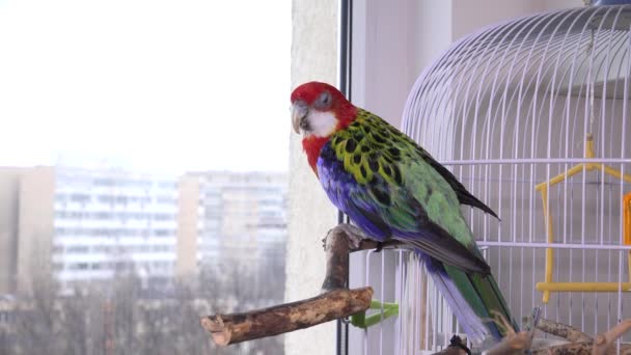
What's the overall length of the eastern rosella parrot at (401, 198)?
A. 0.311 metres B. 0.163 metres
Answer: A
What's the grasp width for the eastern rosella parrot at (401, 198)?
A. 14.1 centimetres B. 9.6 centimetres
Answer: B
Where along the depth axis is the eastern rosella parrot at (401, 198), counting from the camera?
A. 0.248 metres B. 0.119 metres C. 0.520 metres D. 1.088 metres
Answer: D
